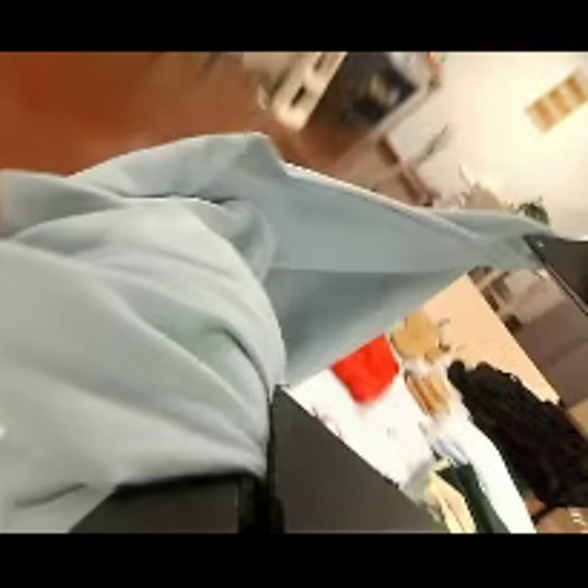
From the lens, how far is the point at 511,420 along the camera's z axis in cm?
216.1

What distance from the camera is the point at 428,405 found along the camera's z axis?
71.61 inches

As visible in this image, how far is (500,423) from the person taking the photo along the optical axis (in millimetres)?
2127

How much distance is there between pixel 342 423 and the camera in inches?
54.73

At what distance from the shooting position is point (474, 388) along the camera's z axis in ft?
7.20

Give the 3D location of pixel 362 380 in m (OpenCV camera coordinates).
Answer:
(0.148, 0.186, 1.493)

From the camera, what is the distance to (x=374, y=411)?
1.54 m

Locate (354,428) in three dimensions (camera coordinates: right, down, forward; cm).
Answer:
(12.3, 27.6, 141.3)

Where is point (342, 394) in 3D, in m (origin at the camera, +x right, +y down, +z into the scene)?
(0.103, 0.213, 1.466)

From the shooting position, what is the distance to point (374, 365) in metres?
1.58

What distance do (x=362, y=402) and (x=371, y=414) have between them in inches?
1.27

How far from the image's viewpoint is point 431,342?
195.7 centimetres

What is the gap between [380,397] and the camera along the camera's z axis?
1593 millimetres
